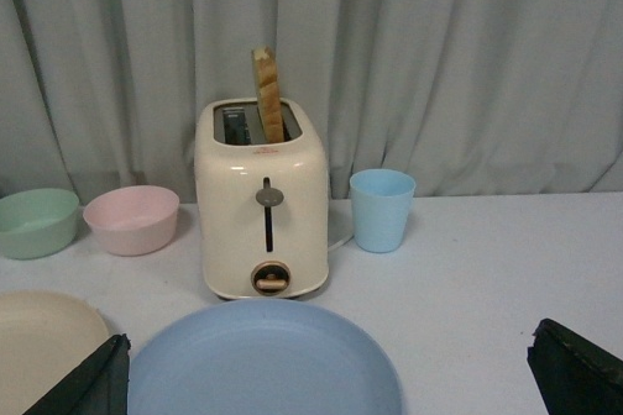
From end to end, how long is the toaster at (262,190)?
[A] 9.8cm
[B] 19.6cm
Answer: B
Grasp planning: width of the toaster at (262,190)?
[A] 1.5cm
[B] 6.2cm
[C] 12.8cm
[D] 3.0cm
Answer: C
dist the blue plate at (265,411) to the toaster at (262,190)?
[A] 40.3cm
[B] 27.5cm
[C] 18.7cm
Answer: C
